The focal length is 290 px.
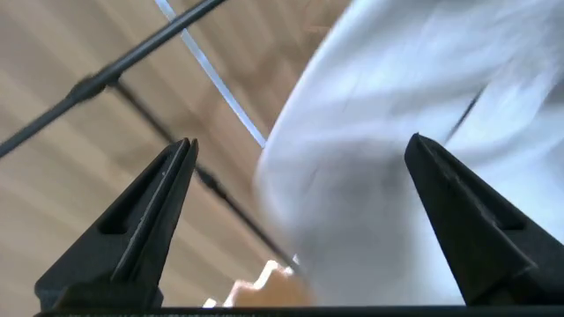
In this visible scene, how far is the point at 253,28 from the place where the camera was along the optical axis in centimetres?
77.4

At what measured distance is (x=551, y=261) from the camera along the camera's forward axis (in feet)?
0.279

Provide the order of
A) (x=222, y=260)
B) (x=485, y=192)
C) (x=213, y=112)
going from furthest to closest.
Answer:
(x=222, y=260)
(x=213, y=112)
(x=485, y=192)

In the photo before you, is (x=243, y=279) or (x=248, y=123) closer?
(x=248, y=123)

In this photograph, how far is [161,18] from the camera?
68.8 centimetres

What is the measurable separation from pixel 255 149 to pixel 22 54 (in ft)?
2.036

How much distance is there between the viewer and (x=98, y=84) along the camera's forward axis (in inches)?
18.80

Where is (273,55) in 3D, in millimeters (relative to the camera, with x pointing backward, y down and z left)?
(-830, -297, 5)

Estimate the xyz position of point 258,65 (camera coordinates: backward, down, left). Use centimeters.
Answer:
(-83.6, -27.1, 4.8)

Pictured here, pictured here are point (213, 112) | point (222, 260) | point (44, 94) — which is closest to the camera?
point (44, 94)

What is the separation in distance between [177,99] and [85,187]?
401 mm

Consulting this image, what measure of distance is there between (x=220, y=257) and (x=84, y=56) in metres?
0.881

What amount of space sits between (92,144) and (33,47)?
0.257 m

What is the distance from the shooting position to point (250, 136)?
3.015 feet

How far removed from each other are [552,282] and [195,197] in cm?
100.4

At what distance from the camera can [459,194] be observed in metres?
0.111

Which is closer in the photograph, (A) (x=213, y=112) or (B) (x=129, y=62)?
(B) (x=129, y=62)

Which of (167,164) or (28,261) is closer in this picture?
(167,164)

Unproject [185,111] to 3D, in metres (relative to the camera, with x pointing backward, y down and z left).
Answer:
(-0.856, -0.141, 0.265)

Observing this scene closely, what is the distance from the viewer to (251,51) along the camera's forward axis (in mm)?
810

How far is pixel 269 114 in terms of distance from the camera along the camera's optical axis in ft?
2.989

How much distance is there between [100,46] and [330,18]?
613 mm

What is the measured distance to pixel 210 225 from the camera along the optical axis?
1099 mm
